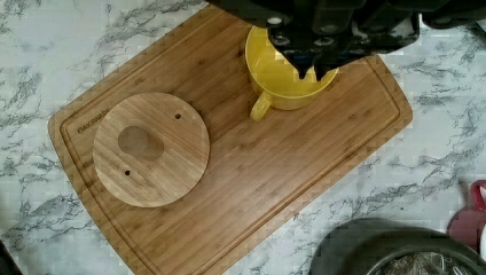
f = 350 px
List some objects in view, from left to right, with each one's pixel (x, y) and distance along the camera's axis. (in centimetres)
round wooden lid: [150, 149], 38.8 cm
wooden cutting board: [259, 175], 44.9 cm
yellow mug: [277, 84], 46.5 cm
dark gray pot: [359, 246], 33.4 cm
red mug: [467, 226], 41.9 cm

